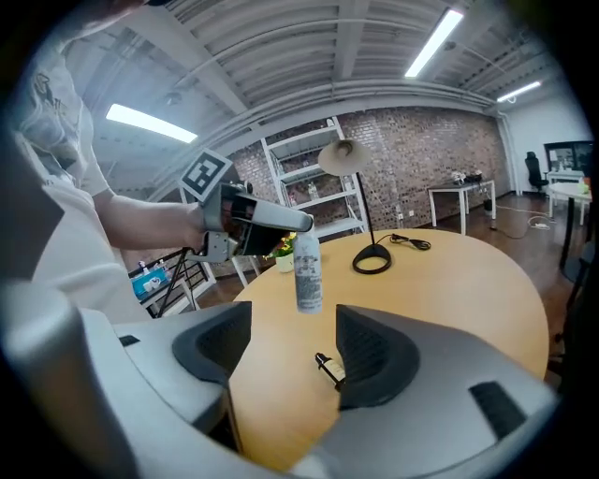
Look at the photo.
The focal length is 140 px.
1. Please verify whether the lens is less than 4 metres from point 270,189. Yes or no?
Yes
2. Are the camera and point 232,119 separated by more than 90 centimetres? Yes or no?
Yes
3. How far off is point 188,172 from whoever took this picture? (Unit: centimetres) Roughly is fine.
Depth: 15 centimetres.
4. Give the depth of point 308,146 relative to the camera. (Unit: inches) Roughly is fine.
The depth is 78 inches.
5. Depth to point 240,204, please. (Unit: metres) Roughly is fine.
I'd estimate 0.17 metres.
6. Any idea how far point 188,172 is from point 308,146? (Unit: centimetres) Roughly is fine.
They're about 225 centimetres apart.
